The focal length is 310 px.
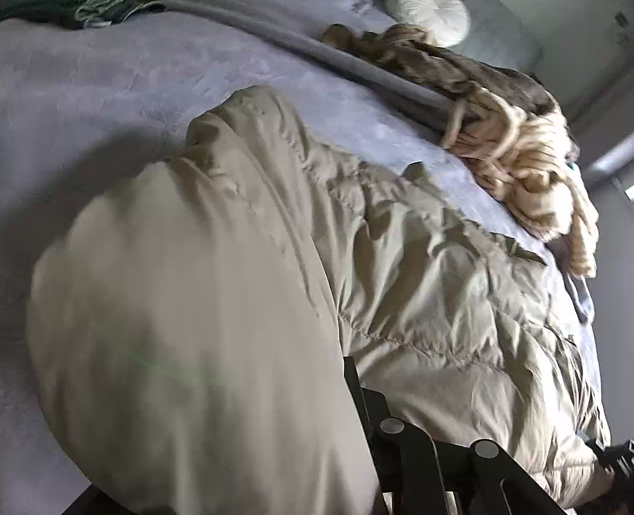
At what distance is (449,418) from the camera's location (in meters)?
0.153

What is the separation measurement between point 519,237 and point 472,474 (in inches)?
23.21

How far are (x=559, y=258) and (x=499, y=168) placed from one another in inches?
11.64

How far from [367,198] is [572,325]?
61.1cm

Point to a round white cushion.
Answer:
(427, 9)

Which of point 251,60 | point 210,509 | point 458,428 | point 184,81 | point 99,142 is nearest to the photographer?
point 210,509

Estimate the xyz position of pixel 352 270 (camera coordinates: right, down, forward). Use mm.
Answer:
(21, 8, 178)

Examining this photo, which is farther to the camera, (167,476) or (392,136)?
(392,136)

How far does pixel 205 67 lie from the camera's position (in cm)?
30.7

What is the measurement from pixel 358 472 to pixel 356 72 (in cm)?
54.2

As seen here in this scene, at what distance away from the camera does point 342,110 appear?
397 millimetres

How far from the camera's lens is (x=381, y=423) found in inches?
2.81

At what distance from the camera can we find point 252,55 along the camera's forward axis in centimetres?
37.0

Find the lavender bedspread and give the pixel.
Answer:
(37, 122)

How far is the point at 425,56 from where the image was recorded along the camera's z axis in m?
0.397

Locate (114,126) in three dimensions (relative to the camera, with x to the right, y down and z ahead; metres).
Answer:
(-0.171, -0.118, 0.208)

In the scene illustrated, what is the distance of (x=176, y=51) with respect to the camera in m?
0.301

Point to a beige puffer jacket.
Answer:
[262,296]

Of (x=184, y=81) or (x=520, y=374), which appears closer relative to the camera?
(x=520, y=374)

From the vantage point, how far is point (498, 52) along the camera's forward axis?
102.3cm

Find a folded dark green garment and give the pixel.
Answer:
(72,2)
